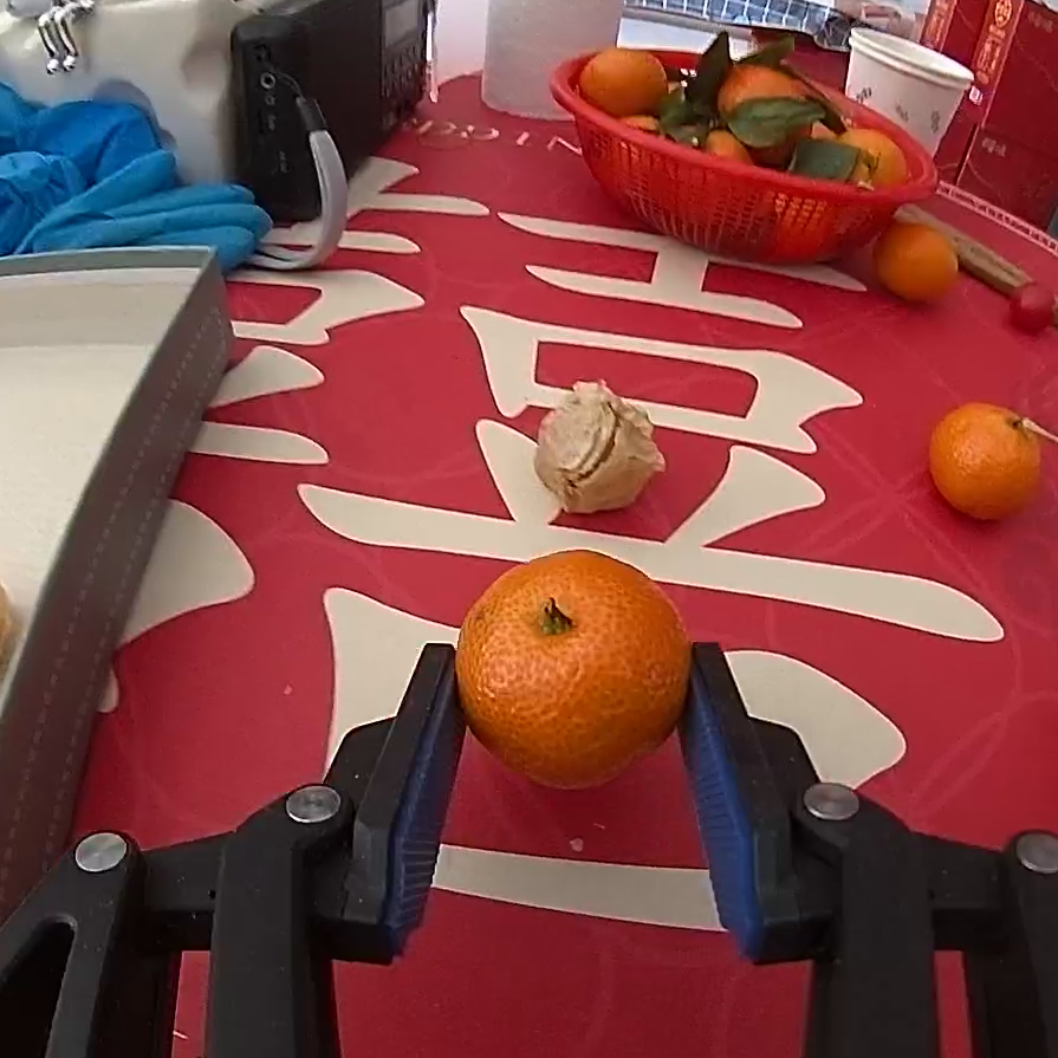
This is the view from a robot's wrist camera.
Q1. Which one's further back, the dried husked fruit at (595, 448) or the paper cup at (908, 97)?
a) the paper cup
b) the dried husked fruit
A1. a

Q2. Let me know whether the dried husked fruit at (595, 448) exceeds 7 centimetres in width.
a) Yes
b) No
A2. b

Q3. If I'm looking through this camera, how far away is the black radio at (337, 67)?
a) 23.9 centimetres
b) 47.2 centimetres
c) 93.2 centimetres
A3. a

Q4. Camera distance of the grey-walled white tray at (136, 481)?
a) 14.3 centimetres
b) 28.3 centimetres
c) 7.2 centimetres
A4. a

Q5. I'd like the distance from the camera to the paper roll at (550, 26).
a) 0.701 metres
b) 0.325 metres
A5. b

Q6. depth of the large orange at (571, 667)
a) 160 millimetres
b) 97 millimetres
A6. b

